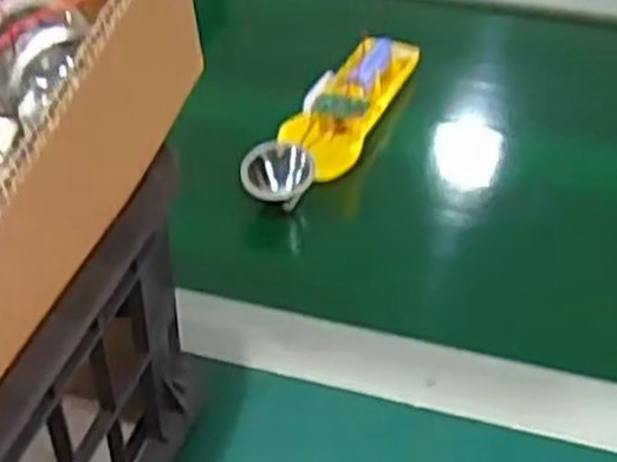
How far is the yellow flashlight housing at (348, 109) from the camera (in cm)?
60.3
